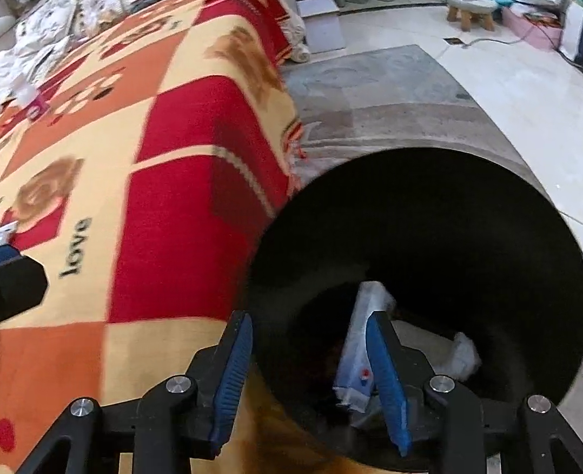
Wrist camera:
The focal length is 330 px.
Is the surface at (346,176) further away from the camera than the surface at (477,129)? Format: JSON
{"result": false}
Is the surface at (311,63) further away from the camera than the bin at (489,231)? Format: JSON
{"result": true}
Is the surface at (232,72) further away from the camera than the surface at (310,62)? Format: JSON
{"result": false}
